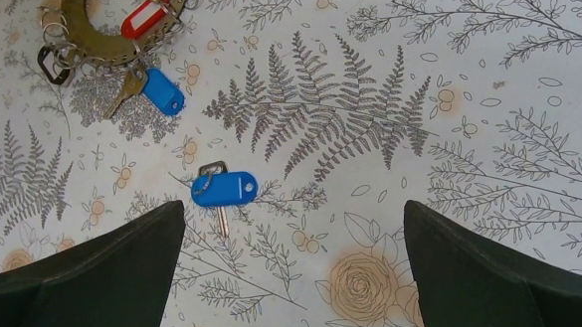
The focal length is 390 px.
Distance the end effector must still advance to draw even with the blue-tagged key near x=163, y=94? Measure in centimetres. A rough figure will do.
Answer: Approx. 15cm.
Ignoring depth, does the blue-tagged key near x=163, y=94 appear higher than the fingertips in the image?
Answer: Yes.
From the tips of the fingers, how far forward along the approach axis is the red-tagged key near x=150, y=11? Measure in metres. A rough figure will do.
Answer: Around 0.21m forward.
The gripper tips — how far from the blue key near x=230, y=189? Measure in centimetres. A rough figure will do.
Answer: Distance is 12cm.
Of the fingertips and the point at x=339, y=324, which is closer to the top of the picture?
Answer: The fingertips are closer to the top edge than the point at x=339, y=324.
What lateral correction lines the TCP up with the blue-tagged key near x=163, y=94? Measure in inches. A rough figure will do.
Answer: That's 4in left.
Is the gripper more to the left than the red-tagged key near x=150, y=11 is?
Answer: No
